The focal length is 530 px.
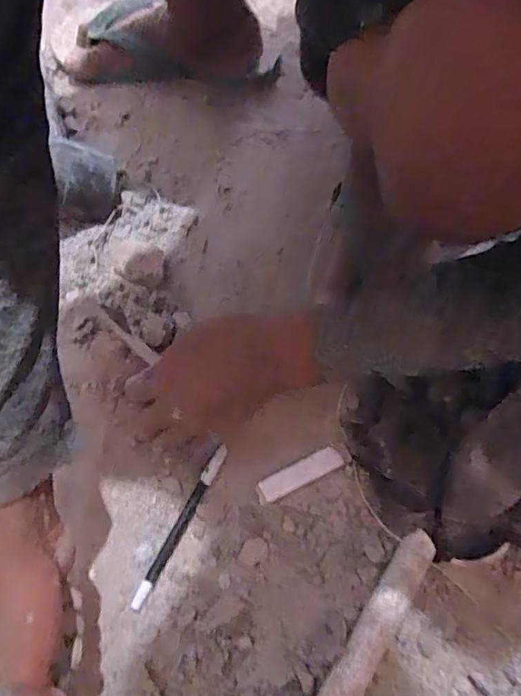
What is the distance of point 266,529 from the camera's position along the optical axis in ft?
1.425

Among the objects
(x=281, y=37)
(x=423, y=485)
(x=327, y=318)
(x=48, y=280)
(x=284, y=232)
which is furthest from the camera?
(x=281, y=37)

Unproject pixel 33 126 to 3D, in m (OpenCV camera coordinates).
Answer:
(-0.126, -0.122, 0.292)

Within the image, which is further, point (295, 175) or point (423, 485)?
point (295, 175)

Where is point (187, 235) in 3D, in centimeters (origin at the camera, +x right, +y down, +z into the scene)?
(-7.8, -11.8, 56.2)

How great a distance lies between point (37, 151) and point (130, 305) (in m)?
0.214

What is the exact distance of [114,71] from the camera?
0.624m

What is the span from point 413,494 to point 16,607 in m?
0.288

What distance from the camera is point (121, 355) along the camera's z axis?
467mm

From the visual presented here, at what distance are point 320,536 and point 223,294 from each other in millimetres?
251

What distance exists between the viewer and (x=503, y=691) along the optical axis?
0.389 metres

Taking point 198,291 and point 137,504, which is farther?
point 198,291

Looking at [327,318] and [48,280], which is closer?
[48,280]

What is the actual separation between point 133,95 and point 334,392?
0.431 m

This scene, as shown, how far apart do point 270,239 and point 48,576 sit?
0.397 meters

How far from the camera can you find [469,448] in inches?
15.66

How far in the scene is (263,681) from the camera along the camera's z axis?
0.384 m

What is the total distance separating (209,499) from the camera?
44.3 centimetres

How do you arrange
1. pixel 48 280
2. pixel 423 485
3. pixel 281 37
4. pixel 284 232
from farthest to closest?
1. pixel 281 37
2. pixel 284 232
3. pixel 423 485
4. pixel 48 280

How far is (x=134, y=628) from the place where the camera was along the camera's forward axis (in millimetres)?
391

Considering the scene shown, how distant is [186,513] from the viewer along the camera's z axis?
0.429 m

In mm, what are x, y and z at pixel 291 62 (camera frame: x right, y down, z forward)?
(36, -352, 685)

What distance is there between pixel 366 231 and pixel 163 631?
0.387 m
